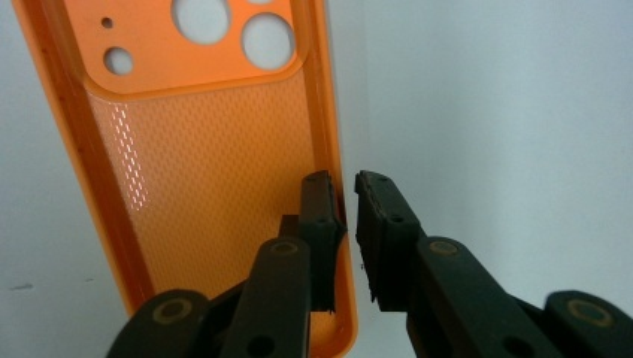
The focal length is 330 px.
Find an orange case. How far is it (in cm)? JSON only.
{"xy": [199, 134], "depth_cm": 10.2}
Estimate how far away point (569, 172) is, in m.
0.137
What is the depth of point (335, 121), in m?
0.107
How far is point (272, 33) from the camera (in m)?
0.100
